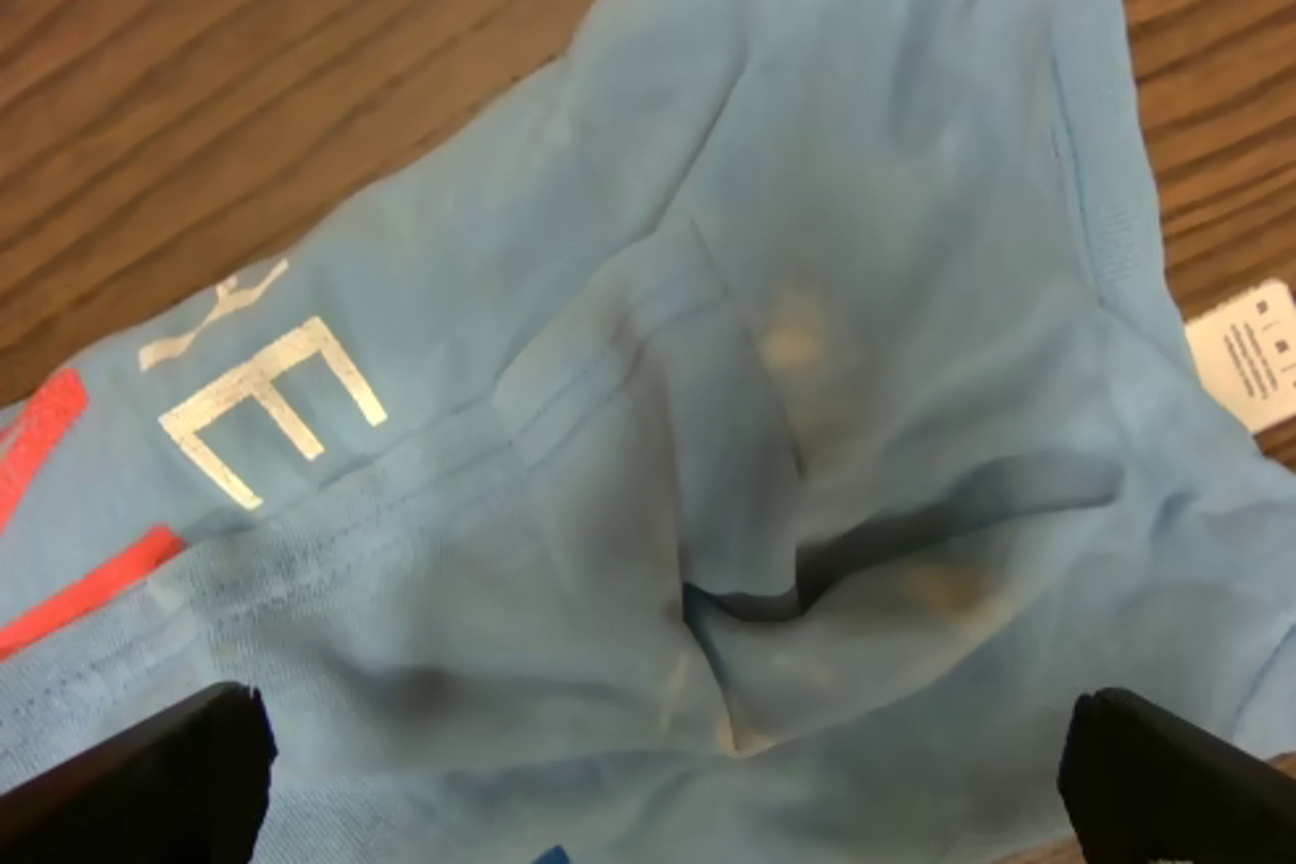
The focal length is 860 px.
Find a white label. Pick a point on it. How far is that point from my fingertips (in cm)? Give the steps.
Where the fingertips would meet: at (664, 731), depth: about 9.5 cm
White label: at (1255, 351), depth: about 16.9 cm
Forward = object depth - fingertip depth = 16.9 - 9.5 = 7.4 cm
Right of the fingertips: about 11.8 cm
Down from the fingertips: about -4.8 cm
Total distance = sqrt(forward^2 + right^2 + down^2) = sqrt(7.4^2 + 11.8^2 + (-4.8)^2) = 14.7 cm
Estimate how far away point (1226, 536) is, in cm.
16.4
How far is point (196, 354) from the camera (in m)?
0.145
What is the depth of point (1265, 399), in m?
0.170
